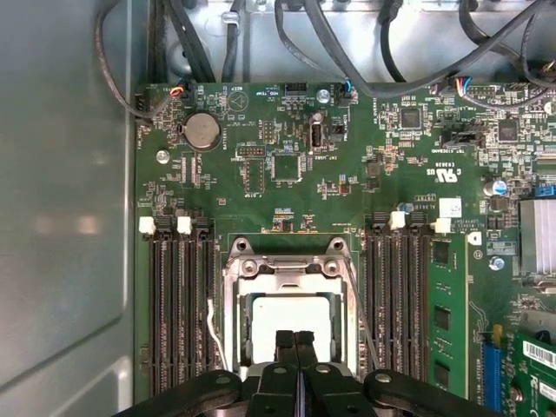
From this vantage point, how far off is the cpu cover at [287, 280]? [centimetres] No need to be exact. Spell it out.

nineteen centimetres

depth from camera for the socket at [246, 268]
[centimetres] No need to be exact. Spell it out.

nineteen centimetres

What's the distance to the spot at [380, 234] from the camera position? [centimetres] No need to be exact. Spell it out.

nineteen centimetres

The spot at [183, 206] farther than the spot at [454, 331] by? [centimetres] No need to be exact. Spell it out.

three centimetres

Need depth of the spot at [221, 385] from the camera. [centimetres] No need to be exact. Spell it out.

ten centimetres

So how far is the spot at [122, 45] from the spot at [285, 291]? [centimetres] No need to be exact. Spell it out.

sixteen centimetres

